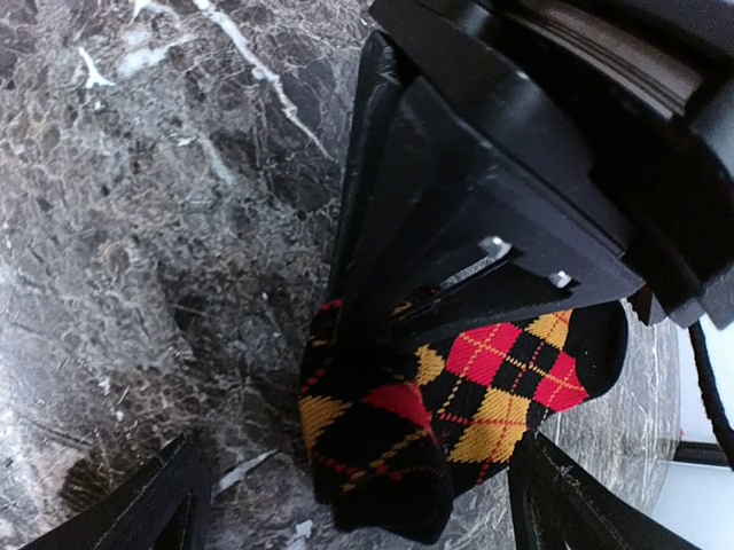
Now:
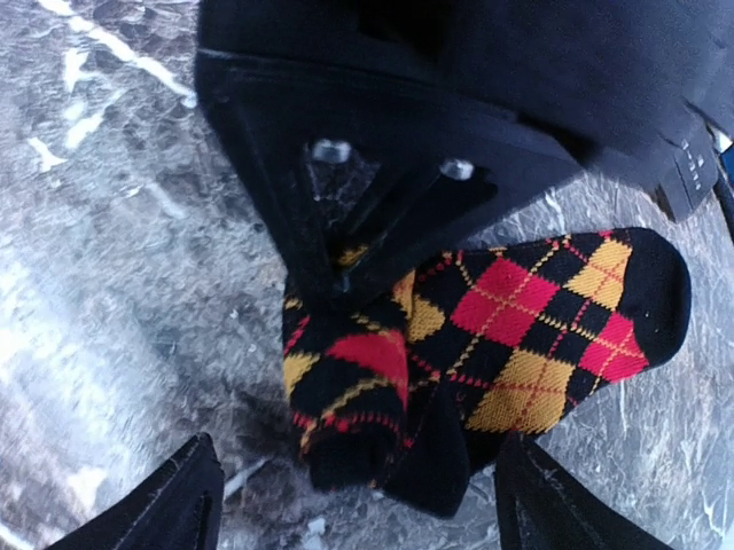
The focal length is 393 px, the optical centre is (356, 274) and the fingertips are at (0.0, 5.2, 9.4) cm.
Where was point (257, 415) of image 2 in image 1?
[269, 404]
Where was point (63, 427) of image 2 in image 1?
[38, 392]
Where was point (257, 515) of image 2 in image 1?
[248, 513]
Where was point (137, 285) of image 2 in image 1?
[168, 241]
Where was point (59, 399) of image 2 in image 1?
[40, 355]
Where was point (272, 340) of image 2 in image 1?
[297, 329]
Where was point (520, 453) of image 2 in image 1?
[535, 450]
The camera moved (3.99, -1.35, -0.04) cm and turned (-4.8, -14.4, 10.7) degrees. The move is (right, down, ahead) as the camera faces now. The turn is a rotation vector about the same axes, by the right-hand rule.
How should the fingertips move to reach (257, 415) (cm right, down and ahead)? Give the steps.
In image 1: (269, 404)
Lens distortion: small
With the camera's turn undone = (269, 404) rotated by (4.8, 14.4, -10.7) degrees = (391, 371)
Disparity in x = 391 − 257 = 134 px
Pixels from centre = 391 − 356 = 35 px
Depth = (focal length × move right − pixels from centre × move ahead) / disparity = (393 × 3.99 − 35 × (-0.04)) / 134 = (1568.07 − (-1.4)) / 134 = 1569.47 / 134 = 11.7 cm
Right of the camera ≈ -3.2 cm
Down from the camera ≈ 4.5 cm
From the fingertips = (right, down, depth) − fingertips = (-3.2, 4.5, 11.7) − (0.0, 5.2, 9.4) = (-3.2, -0.7, 2.3) cm
Between the fingers? no
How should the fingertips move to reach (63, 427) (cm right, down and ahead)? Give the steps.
In image 1: (38, 392)
Lens distortion: too large to triangulate
Depth ≈ 9.3 cm
Right of the camera ≈ -9.2 cm
Down from the camera ≈ 4.8 cm
From the fingertips = (right, down, depth) − fingertips = (-9.2, 4.8, 9.3) − (0.0, 5.2, 9.4) = (-9.2, -0.4, -0.1) cm
Between the fingers? no
